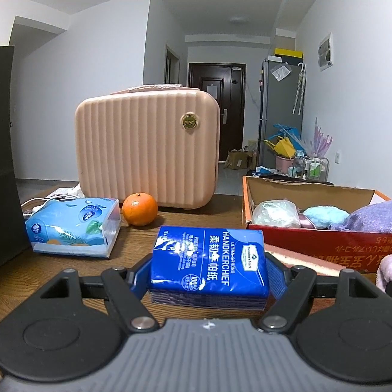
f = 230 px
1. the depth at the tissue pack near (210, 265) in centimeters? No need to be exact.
The tissue pack near (210, 265) sits about 13cm away.
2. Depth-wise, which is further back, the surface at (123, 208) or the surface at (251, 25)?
The surface at (251, 25) is further.
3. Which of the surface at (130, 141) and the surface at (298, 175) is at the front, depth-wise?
Should be the surface at (130, 141).
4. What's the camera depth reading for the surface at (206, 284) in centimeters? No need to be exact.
I'd estimate 12cm.
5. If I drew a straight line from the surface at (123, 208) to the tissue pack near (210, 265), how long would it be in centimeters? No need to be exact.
Close to 28cm.
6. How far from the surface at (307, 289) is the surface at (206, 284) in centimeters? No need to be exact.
Estimated: 6cm.
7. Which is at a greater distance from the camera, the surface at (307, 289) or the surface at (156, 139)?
The surface at (156, 139) is deeper.
